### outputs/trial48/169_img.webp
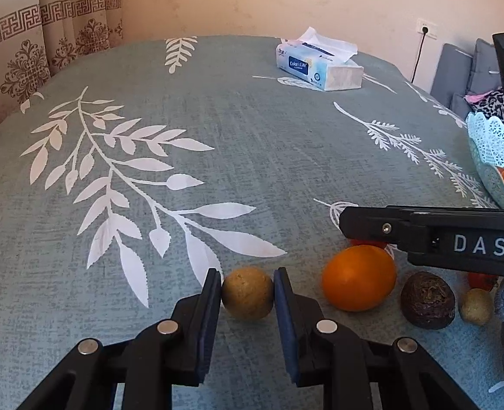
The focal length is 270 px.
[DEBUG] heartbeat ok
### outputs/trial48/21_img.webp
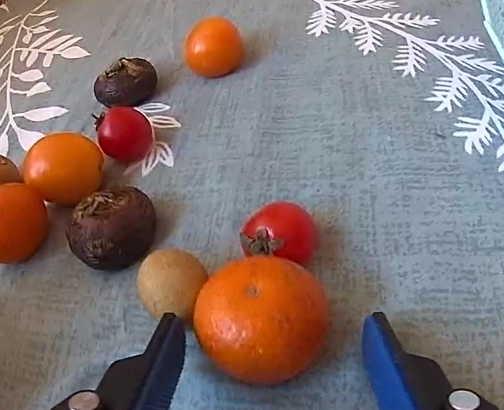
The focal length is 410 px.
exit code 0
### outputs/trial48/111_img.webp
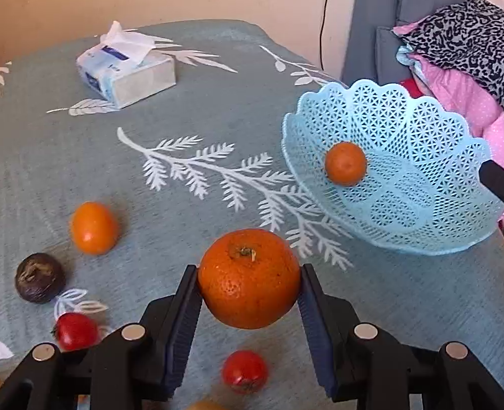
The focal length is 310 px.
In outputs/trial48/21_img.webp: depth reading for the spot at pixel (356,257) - 150 millimeters
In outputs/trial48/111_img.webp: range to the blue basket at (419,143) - 308 millimeters
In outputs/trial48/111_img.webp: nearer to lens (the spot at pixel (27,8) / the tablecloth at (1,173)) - the tablecloth at (1,173)
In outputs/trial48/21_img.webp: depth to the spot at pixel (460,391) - 72 millimeters
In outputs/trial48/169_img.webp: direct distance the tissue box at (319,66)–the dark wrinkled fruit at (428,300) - 342 millimeters
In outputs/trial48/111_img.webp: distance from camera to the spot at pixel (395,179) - 290 millimeters
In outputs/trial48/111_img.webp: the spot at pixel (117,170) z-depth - 279 millimeters
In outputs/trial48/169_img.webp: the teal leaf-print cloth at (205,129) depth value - 260 millimeters
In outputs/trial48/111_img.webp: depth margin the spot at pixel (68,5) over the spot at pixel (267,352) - 582 millimeters
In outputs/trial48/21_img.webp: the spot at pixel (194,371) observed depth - 129 millimeters
